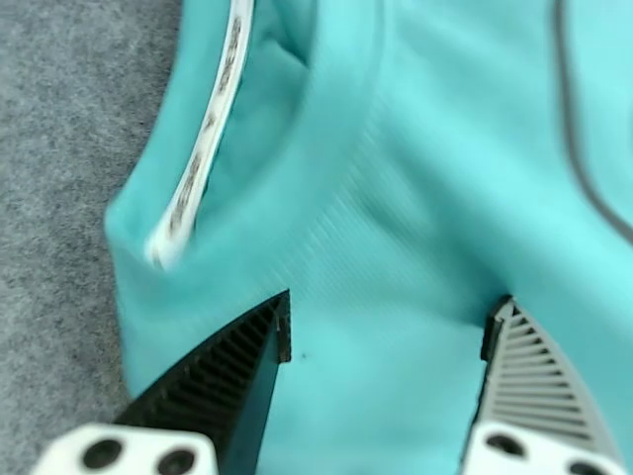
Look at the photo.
depth from camera for point column 20, row 328
Use millimetres. No need to be exact.
Answer:
172mm.
Compare point column 415, row 154 with point column 41, row 331: which one is closer to the camera?
Answer:
Point column 415, row 154.
For this image, determine the depth of point column 611, row 210. Use millimetres. No need to be exact.
Answer:
132mm.
Please verify whether the lens is less than 92mm from point column 305, row 357.
Answer:
No.
Estimate the true distance between point column 415, row 154 and point column 305, row 357. Use millimetres. No need to be exact.
Answer:
72mm.
Measure point column 611, row 210 to point column 567, row 118, straight line. Use millimetres. No need to be exact.
Answer:
30mm.
how far away is point column 567, row 118 from the camera in this shot
Use millimetres. No need to be exact.
Answer:
134mm.
